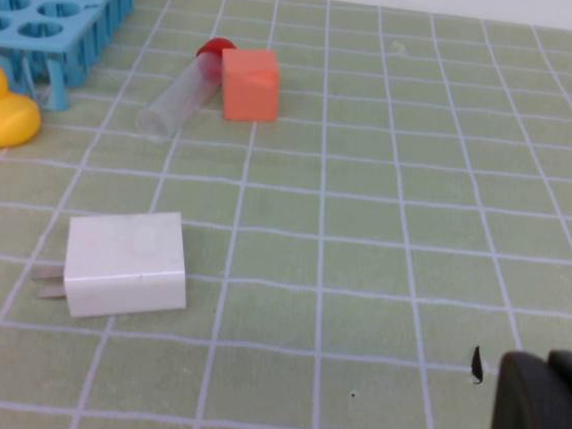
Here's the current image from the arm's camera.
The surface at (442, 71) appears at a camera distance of 53.0 cm.
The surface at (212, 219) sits 35.7 cm from the camera.
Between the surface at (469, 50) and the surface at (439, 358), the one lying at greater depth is the surface at (469, 50).
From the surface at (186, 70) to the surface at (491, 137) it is 22.8 cm.
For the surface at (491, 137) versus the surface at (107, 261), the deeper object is the surface at (491, 137).
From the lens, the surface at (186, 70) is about 45.1 cm away.
